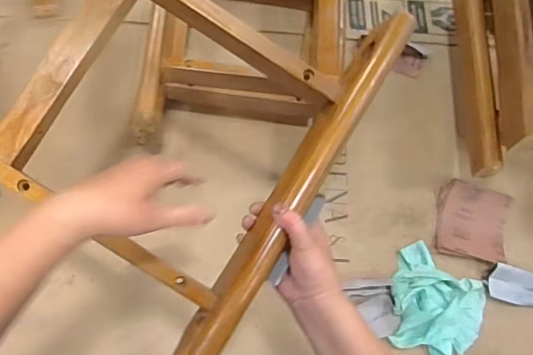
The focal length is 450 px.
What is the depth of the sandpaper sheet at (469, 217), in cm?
80.8
